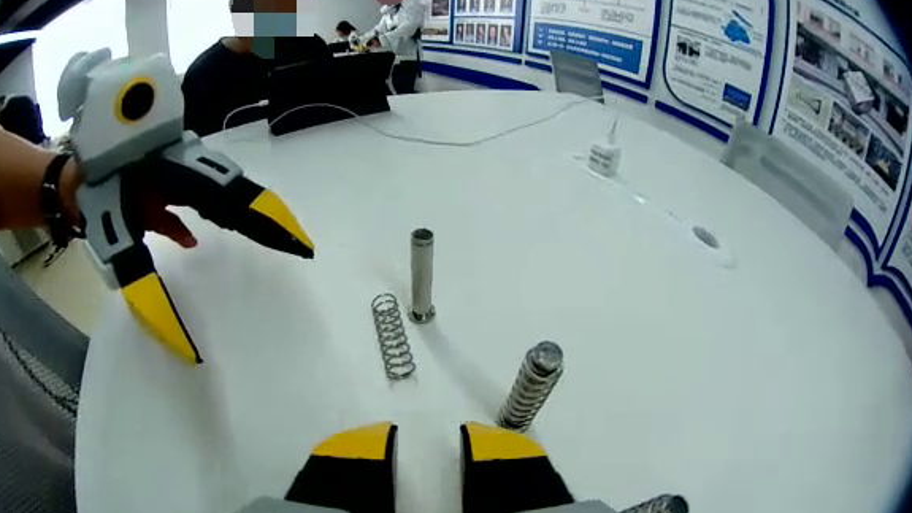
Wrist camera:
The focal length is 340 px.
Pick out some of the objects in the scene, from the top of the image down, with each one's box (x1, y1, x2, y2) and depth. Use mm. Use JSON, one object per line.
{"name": "gray mesh chair", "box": [550, 49, 604, 103], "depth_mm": 1569}
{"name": "black laptop", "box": [268, 52, 395, 135], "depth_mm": 497}
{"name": "small white bottle", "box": [587, 116, 622, 178], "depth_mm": 370}
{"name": "silver metal pin", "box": [408, 229, 435, 324], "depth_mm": 192}
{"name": "metal coil spring", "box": [371, 294, 416, 380], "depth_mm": 172}

